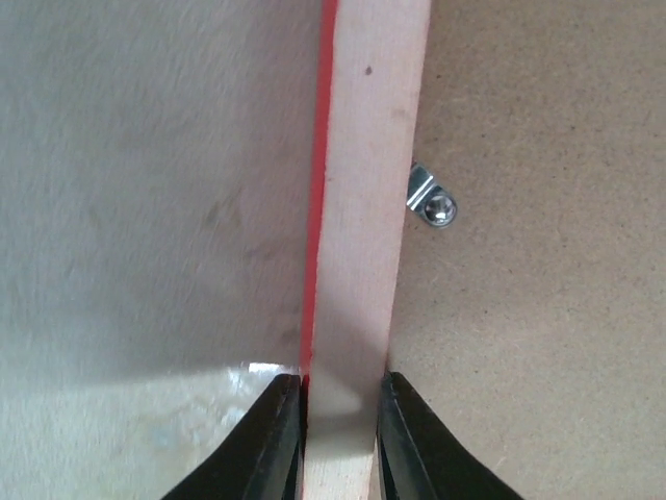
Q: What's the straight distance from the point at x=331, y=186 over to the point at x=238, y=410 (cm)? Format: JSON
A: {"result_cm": 7.1}
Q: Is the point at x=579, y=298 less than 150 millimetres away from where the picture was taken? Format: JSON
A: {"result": true}
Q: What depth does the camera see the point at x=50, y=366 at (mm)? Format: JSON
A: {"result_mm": 97}
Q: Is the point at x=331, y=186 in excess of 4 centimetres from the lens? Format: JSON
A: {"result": true}
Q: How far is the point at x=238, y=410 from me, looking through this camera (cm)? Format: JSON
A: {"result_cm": 10.9}
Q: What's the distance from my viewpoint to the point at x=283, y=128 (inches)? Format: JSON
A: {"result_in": 3.5}
